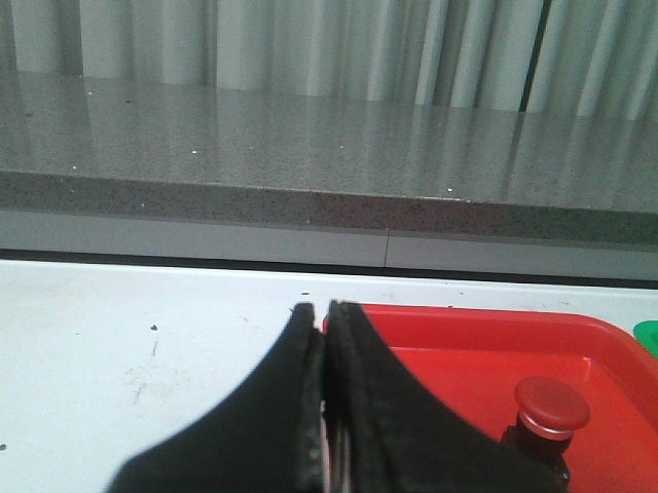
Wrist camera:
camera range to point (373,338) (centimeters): 10
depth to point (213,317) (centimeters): 46
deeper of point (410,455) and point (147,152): point (147,152)
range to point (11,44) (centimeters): 107
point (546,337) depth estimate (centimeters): 44
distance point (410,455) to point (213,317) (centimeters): 42
